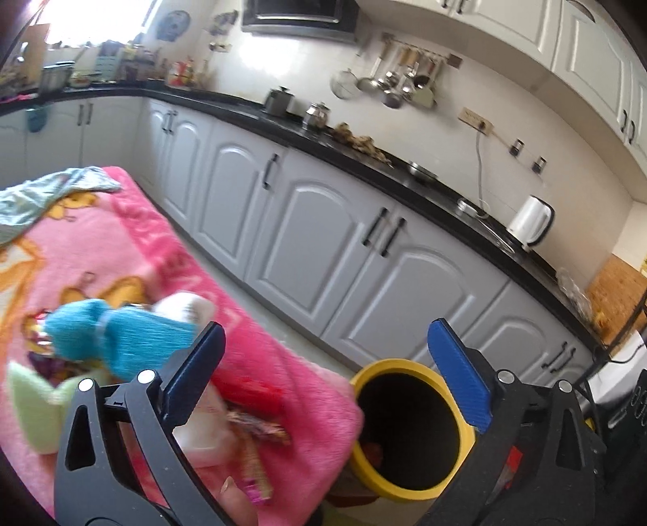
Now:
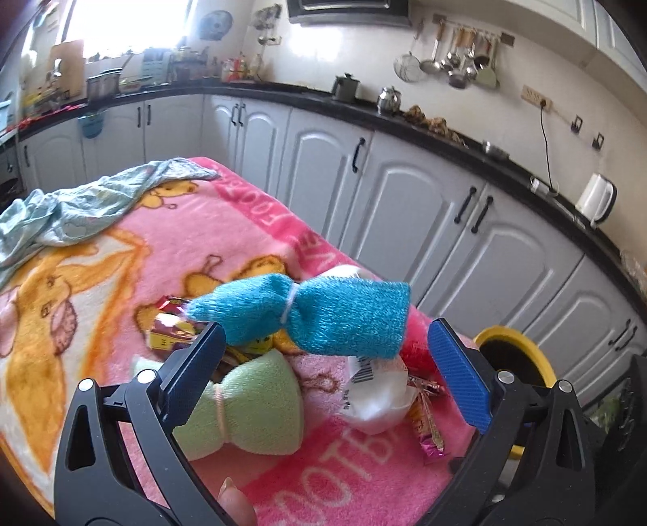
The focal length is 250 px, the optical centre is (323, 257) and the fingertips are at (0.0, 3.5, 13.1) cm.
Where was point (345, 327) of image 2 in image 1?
[136, 359]
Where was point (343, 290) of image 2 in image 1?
[139, 322]
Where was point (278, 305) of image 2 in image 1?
[90, 329]
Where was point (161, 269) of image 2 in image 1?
[48, 282]
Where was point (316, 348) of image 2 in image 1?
[120, 374]
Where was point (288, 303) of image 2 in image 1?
[97, 328]
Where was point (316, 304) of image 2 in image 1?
[119, 333]
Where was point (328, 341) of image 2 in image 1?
[126, 369]
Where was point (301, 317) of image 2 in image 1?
[109, 343]
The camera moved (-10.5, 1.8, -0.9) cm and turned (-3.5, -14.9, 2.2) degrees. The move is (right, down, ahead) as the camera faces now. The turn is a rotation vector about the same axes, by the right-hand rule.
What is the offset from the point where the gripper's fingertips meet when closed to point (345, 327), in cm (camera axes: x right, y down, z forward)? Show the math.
Match in image 1: (136, 359)
Lens distortion: too large to triangulate
Estimated depth ≈ 16.7 cm
Right of the camera = (x − centre x) × depth / focal length = (345 − 323) × 16.7 / 250 = 1.5 cm
Down from the camera = (y − centre y) × depth / focal length = (327 − 257) × 16.7 / 250 = 4.7 cm
Offset = (right, down, depth) − fingertips = (1.5, 4.7, 16.7) − (0.0, 3.5, 13.1) = (1.5, 1.2, 3.6) cm
Between the fingers? no
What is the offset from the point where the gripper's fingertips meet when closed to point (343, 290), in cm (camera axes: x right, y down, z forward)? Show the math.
Match in image 1: (139, 322)
Lens distortion: too large to triangulate
Estimated depth ≈ 17.7 cm
Right of the camera = (x − centre x) × depth / focal length = (343 − 323) × 17.7 / 250 = 1.4 cm
Down from the camera = (y − centre y) × depth / focal length = (290 − 257) × 17.7 / 250 = 2.3 cm
Offset = (right, down, depth) − fingertips = (1.4, 2.3, 17.7) − (0.0, 3.5, 13.1) = (1.4, -1.2, 4.6) cm
Between the fingers? no
